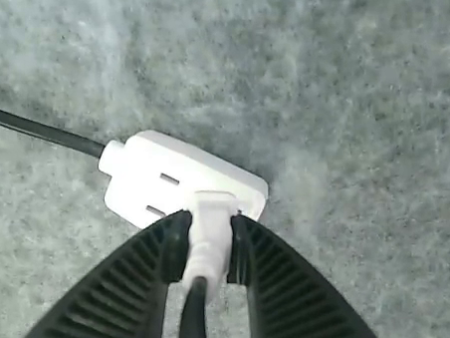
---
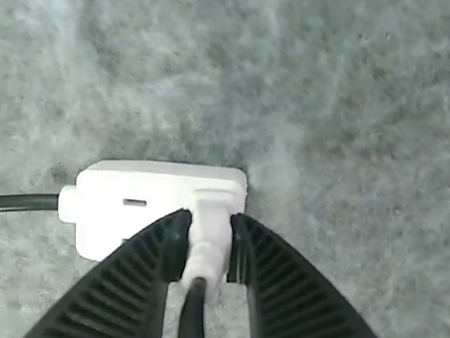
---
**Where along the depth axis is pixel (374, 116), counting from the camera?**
13.4 centimeters.

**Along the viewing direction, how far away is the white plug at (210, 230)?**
12.0 centimeters.

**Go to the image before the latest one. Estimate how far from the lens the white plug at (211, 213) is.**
12.5 centimeters.

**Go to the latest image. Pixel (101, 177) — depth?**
13.6 centimeters.

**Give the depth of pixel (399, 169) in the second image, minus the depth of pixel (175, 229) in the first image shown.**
2.0 centimeters.

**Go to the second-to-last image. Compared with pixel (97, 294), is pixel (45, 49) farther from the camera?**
Yes.

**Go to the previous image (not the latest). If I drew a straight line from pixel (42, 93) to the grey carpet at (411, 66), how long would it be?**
13.0 centimeters.

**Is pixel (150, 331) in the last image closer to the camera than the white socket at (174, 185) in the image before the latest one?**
Yes.

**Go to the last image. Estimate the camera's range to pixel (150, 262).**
10.7 centimeters.

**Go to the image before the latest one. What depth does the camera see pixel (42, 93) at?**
16.5 centimeters.

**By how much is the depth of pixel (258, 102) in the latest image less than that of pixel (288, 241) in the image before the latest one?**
2.9 centimeters.

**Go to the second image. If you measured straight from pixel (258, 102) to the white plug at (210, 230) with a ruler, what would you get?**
4.3 centimeters.

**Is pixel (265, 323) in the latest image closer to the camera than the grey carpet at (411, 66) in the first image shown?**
Yes.

